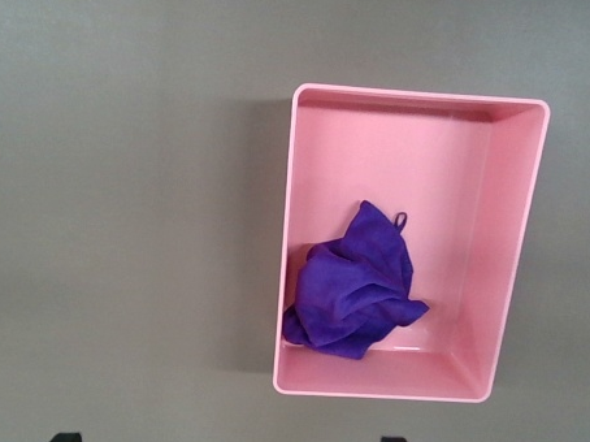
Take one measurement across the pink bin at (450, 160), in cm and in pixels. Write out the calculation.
Physical size ≈ 25.5 cm
Edge pixels: (284, 237), (518, 254)
Apparent size = √((518 - 284)² + (254 - 237)²) = 235 px
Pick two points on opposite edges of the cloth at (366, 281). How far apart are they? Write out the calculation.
Physical size ≈ 17.4 cm
Edge pixels: (299, 343), (406, 246)
Apparent size = √((406 - 299)² + (343 - 246)²) = 144 px
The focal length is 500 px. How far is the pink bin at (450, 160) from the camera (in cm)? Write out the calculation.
Depth = focal length · physical size / apparent size = 500 · 25.5 / 235 = 54.3 cm
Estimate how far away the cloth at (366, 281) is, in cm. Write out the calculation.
Depth = focal length · physical size / apparent size = 500 · 17.4 / 144 = 60.4 cm
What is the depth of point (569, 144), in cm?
57.1
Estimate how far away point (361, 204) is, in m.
0.585
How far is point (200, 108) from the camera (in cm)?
55.8
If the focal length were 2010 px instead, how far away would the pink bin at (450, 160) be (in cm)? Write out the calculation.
Depth = focal length · physical size / apparent size = 2010 · 25.5 / 235 = 218.1 cm
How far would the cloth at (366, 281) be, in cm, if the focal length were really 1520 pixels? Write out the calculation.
Depth = focal length · physical size / apparent size = 1520 · 17.4 / 144 = 183.7 cm
